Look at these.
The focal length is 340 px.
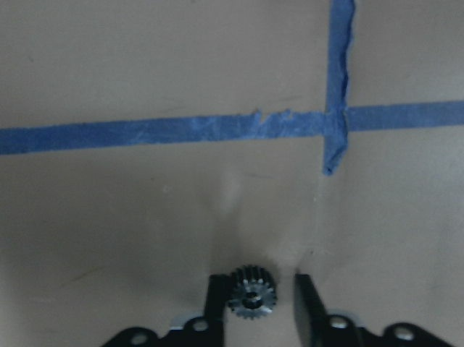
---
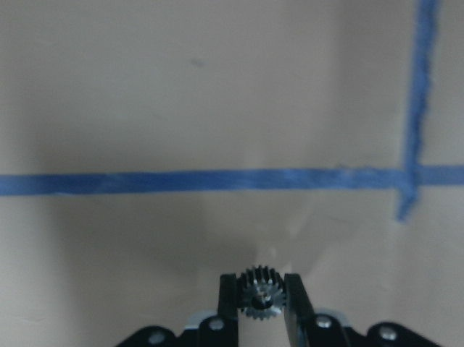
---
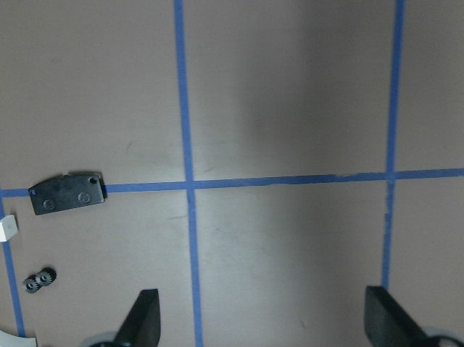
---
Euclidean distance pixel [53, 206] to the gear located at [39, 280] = 0.098 meters.
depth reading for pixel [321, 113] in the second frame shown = 0.175 meters.
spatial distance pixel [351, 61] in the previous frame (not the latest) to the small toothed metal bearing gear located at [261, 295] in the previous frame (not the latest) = 0.120 meters.
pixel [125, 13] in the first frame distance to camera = 0.117 meters.
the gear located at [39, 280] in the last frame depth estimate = 0.407 meters.
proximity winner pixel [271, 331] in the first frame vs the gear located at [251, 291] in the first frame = Pixel [271, 331] in the first frame.
